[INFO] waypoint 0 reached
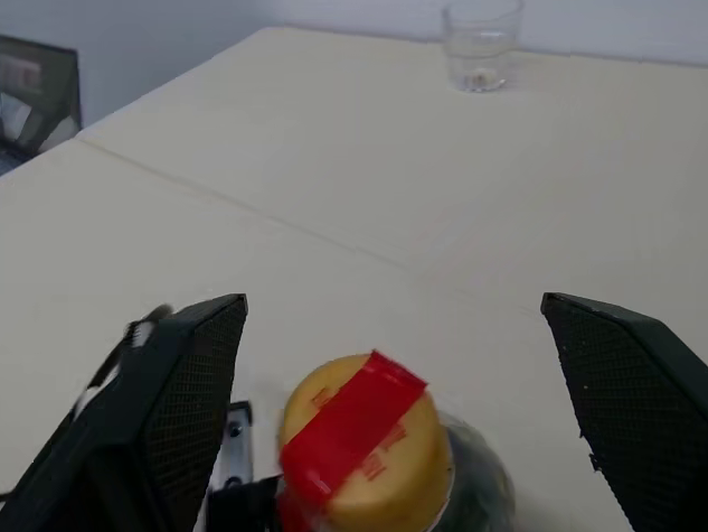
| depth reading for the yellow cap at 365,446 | 0.086 metres. |
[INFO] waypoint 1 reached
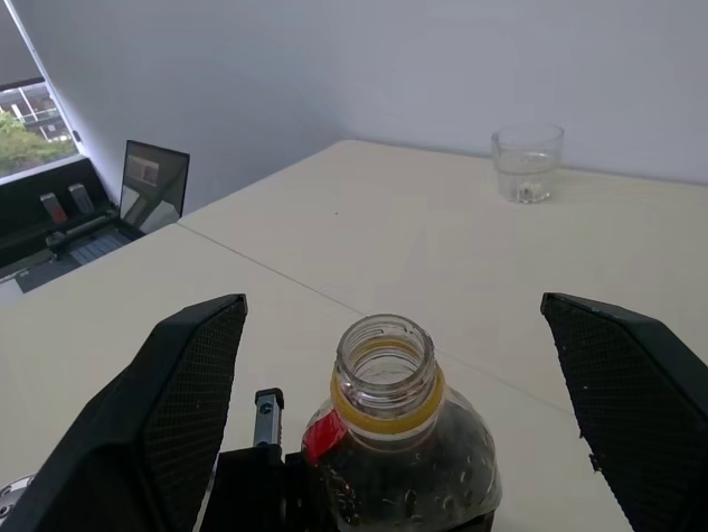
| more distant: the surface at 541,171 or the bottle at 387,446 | The surface at 541,171. |
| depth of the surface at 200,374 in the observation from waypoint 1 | 0.075 metres. |
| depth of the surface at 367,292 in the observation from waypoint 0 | 0.320 metres. |
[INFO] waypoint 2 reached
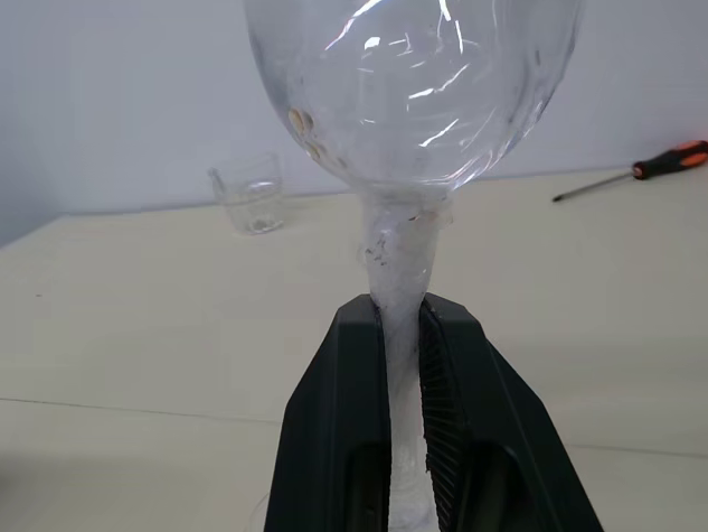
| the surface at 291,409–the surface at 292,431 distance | 0.004 metres. |
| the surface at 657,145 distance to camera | 0.457 metres. |
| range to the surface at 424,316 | 0.082 metres. |
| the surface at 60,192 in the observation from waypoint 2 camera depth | 0.758 metres. |
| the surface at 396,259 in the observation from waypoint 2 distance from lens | 0.086 metres. |
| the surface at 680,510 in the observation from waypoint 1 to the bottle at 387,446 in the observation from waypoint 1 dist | 0.067 metres. |
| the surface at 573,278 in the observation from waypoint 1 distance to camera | 0.412 metres. |
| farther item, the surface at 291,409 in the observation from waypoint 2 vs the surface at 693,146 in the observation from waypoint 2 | The surface at 693,146 in the observation from waypoint 2. |
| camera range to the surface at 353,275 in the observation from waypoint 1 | 0.481 metres. |
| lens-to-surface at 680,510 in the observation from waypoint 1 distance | 0.065 metres. |
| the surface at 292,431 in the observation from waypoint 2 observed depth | 0.062 metres. |
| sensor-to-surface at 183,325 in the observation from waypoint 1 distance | 0.076 metres. |
